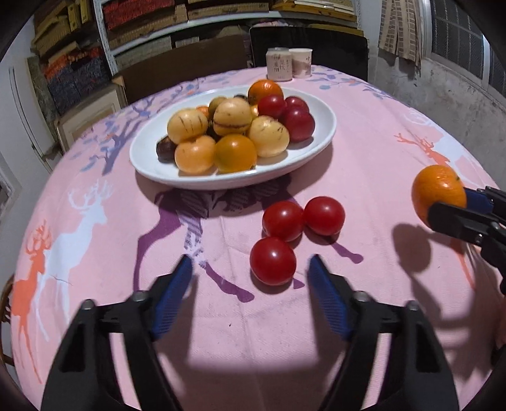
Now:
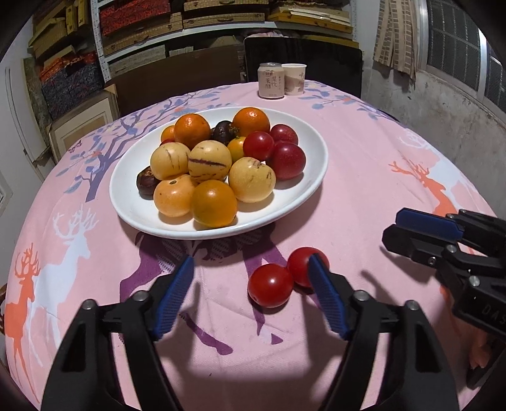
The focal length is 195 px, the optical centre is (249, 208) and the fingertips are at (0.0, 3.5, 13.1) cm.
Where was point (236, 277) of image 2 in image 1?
[256, 224]
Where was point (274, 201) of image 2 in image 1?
[288, 157]
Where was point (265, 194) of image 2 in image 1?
[280, 148]
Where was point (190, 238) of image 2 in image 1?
[212, 187]
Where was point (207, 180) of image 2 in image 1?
[229, 134]
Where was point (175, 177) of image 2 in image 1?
[192, 139]
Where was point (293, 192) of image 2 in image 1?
[306, 149]
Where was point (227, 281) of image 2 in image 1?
[247, 229]
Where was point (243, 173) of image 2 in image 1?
[260, 127]
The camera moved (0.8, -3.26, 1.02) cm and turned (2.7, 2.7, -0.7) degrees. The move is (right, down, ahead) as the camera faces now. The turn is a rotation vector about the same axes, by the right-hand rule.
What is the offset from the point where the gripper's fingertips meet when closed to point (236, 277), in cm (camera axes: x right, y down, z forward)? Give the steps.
Same point in image 1: (256, 224)
Lens distortion: small
With the camera's turn undone = (256, 224) rotated by (-2.7, -2.7, 0.7) degrees = (247, 233)
Parallax in y = 233 - 277 = -44 px
Pixels from centre = 233 - 208 = 25 px
Depth = (focal length * move down - pixels from centre * move ahead) / parallax = (195 * (-3.26) - 25 * 1.02) / (-44) = (-635.7 - 25.5) / (-44) = -661.2 / (-44) = 15.0 cm
Right of the camera: about -1.1 cm
Down from the camera: about 5.5 cm
From the fingertips = (right, down, depth) - fingertips = (-1.1, 5.5, 15.0) - (0.0, 3.5, 13.1) = (-1.1, 2.0, 1.9) cm
Between the fingers? no
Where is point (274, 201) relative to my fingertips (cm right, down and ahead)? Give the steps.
Same point in image 1: (288, 157)
Lens distortion: small
With the camera's turn undone = (288, 157) rotated by (-2.7, -2.7, 0.7) degrees = (279, 167)
Parallax in y = 167 - 201 = -34 px
Pixels from centre = 167 - 208 = -41 px
Depth = (focal length * move down - pixels from centre * move ahead) / parallax = (195 * (-3.26) - (-41) * 1.02) / (-34) = (-635.7 - (-41.82)) / (-34) = -593.88 / (-34) = 17.5 cm
Right of the camera = (x - centre x) * depth / focal length = (274 - 249) * 17.5 / 195 = 2.2 cm
Down from the camera = (y - centre y) * depth / focal length = (201 - 208) * 17.5 / 195 = -0.6 cm
From the fingertips = (right, down, depth) - fingertips = (2.2, -0.6, 17.5) - (0.0, 3.5, 13.1) = (2.2, -4.1, 4.4) cm
Between the fingers? no
